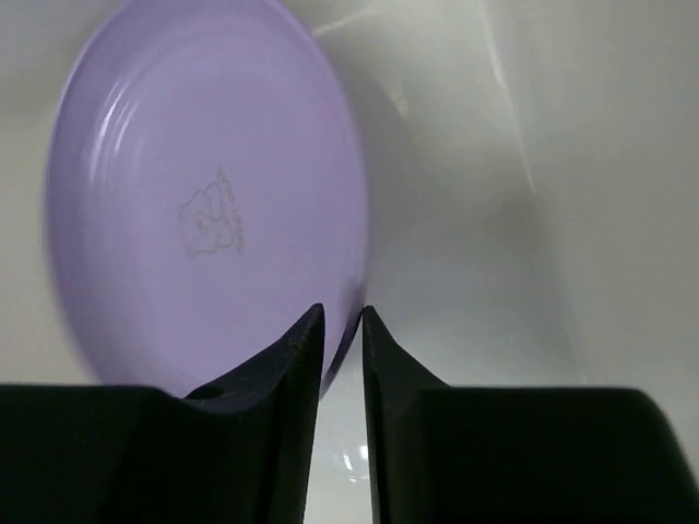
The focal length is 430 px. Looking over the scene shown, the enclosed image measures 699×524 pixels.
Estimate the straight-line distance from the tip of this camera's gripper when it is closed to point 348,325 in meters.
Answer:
0.039

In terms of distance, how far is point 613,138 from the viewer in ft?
0.528

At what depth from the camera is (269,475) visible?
0.061m

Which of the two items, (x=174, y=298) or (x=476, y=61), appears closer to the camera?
(x=476, y=61)

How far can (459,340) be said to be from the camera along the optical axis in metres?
0.190

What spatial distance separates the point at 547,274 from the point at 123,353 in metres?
0.206

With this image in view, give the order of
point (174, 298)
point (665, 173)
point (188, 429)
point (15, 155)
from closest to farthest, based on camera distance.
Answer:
point (188, 429), point (665, 173), point (174, 298), point (15, 155)

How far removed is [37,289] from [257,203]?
0.603 feet

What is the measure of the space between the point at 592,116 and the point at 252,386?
15.7cm

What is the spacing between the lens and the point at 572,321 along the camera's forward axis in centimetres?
17.4

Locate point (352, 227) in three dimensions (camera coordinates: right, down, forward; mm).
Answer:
(-3, -13, 183)

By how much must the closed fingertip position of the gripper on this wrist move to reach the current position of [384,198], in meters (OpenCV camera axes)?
(0.017, -0.046, 0.040)

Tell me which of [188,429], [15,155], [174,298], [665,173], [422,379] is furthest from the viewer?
[15,155]

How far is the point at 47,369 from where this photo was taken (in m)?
0.281

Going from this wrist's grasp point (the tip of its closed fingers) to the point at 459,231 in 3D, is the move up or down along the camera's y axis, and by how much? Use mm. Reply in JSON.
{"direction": "up", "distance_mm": 30}

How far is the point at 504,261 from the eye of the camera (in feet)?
0.587

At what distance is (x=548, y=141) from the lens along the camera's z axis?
0.543 ft

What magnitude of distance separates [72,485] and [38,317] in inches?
12.22

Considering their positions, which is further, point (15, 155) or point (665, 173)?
point (15, 155)

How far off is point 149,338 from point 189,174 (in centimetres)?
8.7

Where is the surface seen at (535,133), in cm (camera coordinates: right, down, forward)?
(6.9, -4.9, 16.6)

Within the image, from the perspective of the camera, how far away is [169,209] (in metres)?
0.209

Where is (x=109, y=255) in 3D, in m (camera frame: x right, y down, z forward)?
(-0.129, -0.001, 0.220)

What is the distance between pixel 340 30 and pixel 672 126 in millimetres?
135

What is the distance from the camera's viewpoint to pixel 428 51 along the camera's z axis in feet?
0.571

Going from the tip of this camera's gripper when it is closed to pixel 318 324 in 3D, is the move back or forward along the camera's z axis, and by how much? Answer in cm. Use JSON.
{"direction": "back", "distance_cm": 2.2}
